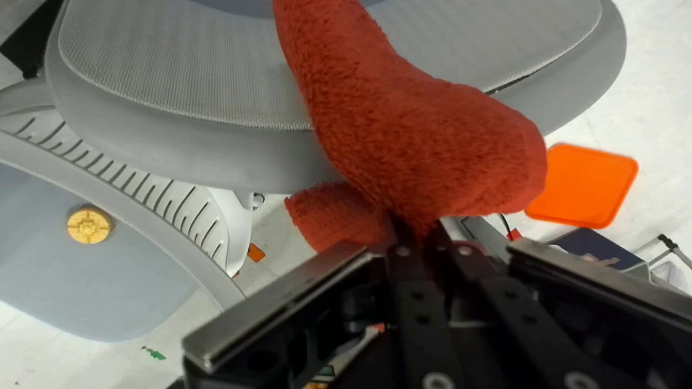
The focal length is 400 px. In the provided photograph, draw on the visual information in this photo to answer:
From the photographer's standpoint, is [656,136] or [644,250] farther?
[644,250]

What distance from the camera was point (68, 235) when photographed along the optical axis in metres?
0.772

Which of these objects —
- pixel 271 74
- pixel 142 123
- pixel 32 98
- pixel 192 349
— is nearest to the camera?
pixel 192 349

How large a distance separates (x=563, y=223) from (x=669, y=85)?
574mm

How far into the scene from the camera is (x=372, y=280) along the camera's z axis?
116mm

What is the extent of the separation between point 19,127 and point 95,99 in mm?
456

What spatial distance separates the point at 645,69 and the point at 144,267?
159.7 centimetres

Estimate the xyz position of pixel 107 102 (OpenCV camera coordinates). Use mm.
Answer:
(-152, -59, 254)

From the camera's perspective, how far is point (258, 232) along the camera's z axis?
4.343ft

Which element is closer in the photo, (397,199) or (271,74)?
(397,199)

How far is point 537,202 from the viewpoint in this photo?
1.422 meters

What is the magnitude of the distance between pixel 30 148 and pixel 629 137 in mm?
1678

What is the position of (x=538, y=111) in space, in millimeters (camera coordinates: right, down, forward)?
(140, -60, 287)

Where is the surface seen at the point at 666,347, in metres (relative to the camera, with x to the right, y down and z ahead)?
(0.078, 0.037, 0.096)

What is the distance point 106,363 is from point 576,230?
5.855 feet

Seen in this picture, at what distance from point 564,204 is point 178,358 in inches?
59.82

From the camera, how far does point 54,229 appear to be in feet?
2.503

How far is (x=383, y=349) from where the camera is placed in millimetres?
93

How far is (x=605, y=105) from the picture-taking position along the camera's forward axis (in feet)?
4.423

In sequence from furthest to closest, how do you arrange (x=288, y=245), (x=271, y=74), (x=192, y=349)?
1. (x=288, y=245)
2. (x=271, y=74)
3. (x=192, y=349)

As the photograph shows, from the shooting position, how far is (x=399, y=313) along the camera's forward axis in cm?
9.7

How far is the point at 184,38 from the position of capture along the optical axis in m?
0.324
